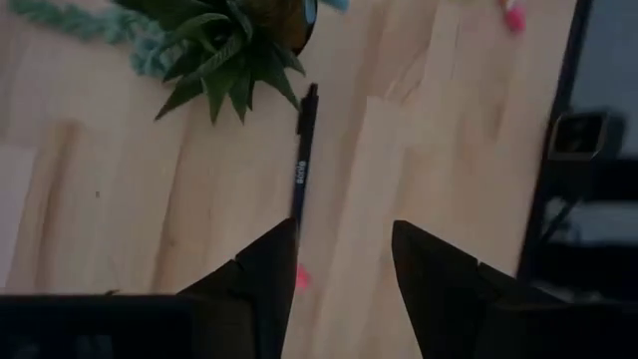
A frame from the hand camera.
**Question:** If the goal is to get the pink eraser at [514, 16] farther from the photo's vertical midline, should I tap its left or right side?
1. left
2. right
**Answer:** 1.

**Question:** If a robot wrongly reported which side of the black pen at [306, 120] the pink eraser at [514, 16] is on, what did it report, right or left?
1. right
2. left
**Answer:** 2.

